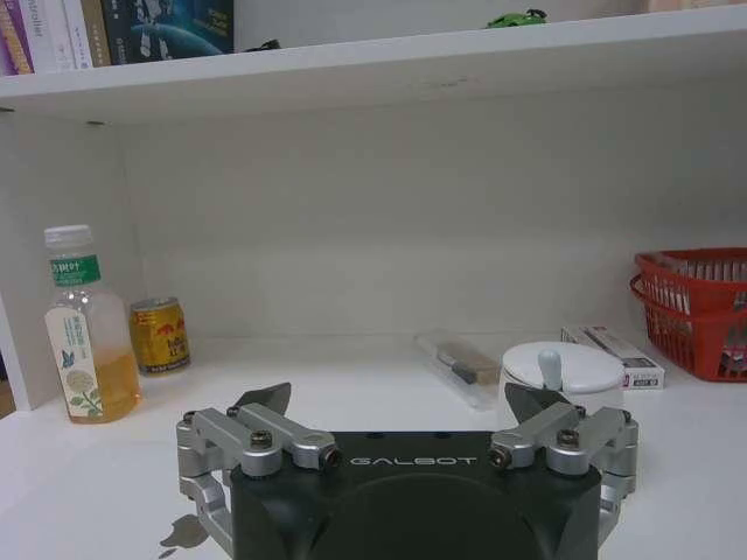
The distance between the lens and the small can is 575 millimeters.
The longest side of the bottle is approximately 202 millimeters.
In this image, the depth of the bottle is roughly 449 millimeters.
